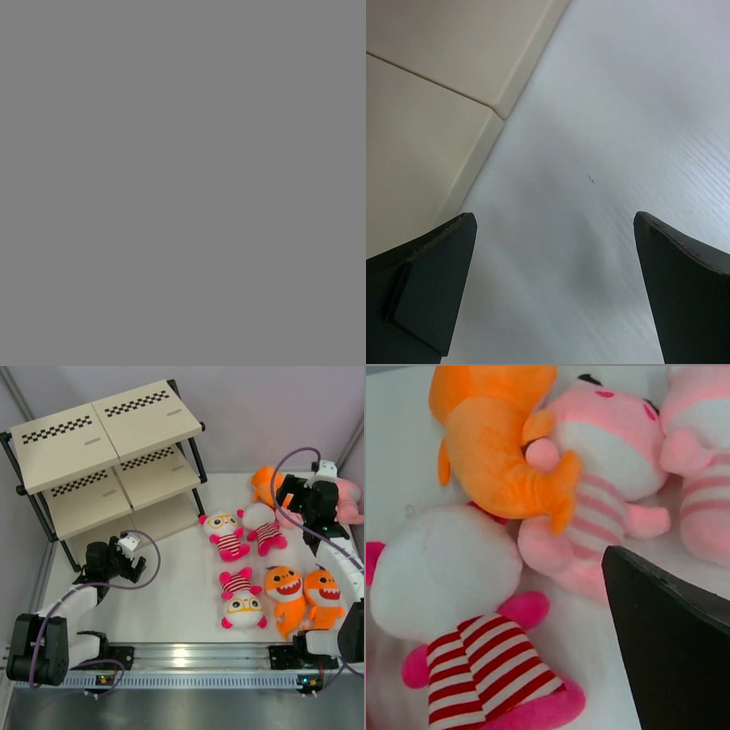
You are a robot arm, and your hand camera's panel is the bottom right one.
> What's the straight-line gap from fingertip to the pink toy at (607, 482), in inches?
roughly 8.0 inches
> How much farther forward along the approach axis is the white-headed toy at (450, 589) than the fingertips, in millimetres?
roughly 66 millimetres
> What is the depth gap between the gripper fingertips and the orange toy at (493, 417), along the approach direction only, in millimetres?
roughly 180 millimetres
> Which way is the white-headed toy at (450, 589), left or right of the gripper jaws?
left
